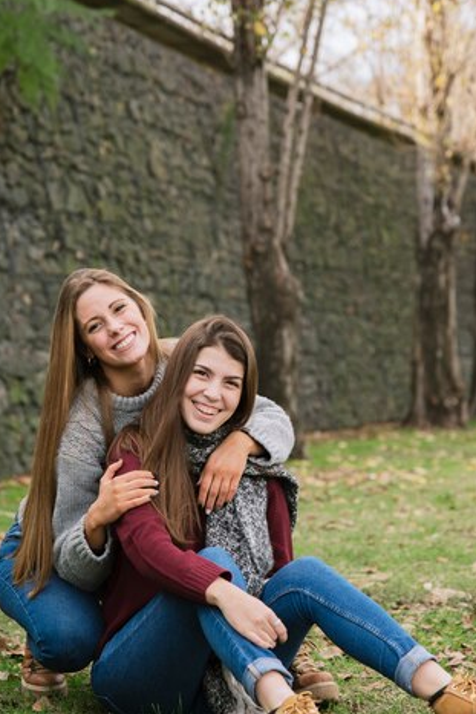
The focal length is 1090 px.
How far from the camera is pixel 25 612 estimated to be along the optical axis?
10.7ft

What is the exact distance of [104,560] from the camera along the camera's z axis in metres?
3.07

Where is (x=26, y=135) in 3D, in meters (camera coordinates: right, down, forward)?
(-1.71, -1.79, 8.84)

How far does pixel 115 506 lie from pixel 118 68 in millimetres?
7881

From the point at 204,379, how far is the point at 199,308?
8.26 m

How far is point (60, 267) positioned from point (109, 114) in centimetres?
169

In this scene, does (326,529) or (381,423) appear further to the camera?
(381,423)

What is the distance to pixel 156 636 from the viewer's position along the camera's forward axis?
2925 millimetres

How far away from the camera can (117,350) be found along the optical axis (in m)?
3.31

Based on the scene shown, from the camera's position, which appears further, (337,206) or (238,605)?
(337,206)

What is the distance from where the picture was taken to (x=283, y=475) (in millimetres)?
3283

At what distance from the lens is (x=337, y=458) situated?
403 inches

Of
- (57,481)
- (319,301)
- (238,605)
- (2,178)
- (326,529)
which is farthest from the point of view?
(319,301)

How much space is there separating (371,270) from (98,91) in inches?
252

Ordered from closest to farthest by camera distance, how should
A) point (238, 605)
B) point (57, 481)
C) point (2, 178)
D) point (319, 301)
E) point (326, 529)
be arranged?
point (238, 605) < point (57, 481) < point (326, 529) < point (2, 178) < point (319, 301)

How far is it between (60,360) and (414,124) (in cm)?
999

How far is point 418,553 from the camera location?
5.68 meters

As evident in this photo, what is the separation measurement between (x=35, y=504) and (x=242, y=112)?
23.4 ft

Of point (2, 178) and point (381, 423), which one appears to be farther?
point (381, 423)

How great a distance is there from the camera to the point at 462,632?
418cm

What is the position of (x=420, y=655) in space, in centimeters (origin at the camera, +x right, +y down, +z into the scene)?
(47, 76, 276)

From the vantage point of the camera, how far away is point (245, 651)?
2.70 meters

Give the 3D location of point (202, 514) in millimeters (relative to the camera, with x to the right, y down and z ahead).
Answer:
(-103, 458, 3172)
